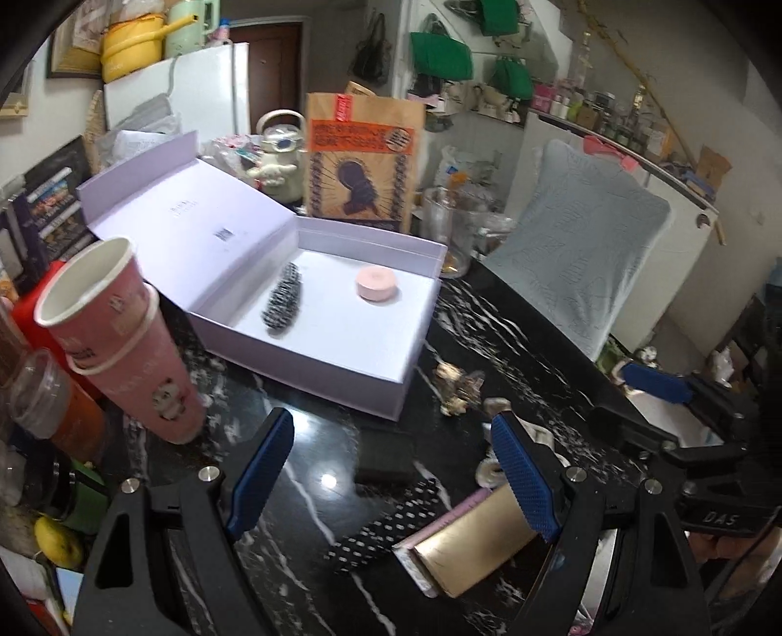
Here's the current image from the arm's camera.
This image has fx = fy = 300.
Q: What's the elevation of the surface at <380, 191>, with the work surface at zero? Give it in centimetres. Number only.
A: 9.7
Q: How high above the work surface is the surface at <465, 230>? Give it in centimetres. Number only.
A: 8.2
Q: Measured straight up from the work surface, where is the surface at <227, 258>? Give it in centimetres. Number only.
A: 6.7
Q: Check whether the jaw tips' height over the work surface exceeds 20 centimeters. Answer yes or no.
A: No.
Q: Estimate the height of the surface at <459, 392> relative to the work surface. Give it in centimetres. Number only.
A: 2.1
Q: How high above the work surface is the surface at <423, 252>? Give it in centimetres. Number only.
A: 4.1
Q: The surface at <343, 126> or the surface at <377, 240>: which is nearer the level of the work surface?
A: surface at <377, 240>
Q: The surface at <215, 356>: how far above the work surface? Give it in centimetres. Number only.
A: 0.0
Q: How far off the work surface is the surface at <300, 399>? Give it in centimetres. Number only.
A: 0.0
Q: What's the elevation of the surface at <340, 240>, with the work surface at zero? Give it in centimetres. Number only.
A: 3.2
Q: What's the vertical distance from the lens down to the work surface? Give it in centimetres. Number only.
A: 24.4
